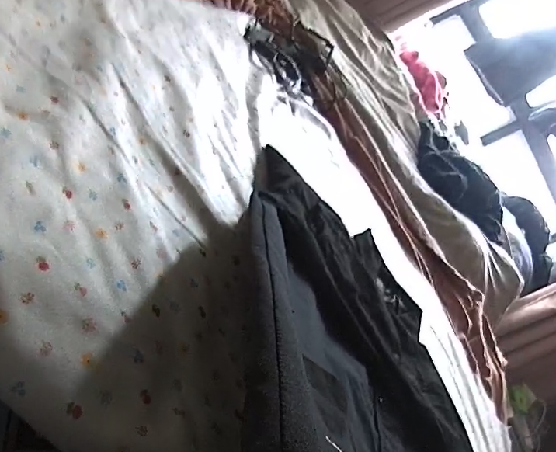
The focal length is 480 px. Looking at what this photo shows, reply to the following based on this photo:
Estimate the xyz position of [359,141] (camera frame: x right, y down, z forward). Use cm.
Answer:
(18.0, -19.6, 106.9)

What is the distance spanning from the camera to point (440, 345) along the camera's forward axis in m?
0.94

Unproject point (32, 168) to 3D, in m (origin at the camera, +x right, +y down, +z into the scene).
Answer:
(-0.125, -0.036, 0.224)

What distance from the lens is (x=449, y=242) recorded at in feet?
4.21

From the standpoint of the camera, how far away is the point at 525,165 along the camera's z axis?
2611 millimetres

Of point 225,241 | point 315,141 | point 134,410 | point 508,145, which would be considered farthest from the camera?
point 508,145

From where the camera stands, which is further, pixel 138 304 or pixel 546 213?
pixel 546 213

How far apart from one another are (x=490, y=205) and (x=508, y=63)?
83.6 cm

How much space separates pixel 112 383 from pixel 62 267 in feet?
0.20

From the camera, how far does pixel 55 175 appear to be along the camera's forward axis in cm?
23.8

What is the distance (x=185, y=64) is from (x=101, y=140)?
0.785ft

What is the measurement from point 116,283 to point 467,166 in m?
1.55

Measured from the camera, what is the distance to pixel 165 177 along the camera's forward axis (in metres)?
0.34

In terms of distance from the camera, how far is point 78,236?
0.761ft

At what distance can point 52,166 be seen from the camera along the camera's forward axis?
23.9 centimetres

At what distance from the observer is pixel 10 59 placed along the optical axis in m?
0.25

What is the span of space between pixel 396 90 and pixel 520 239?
94.5 cm

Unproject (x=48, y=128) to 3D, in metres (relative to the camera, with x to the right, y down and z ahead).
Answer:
(-0.129, -0.062, 0.249)

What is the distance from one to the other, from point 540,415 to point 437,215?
1.20 meters

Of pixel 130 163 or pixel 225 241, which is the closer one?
pixel 130 163

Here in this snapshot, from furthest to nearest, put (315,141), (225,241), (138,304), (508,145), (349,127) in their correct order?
(508,145) > (349,127) > (315,141) > (225,241) > (138,304)

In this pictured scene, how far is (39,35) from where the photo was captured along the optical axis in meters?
0.29

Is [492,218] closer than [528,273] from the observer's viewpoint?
Yes
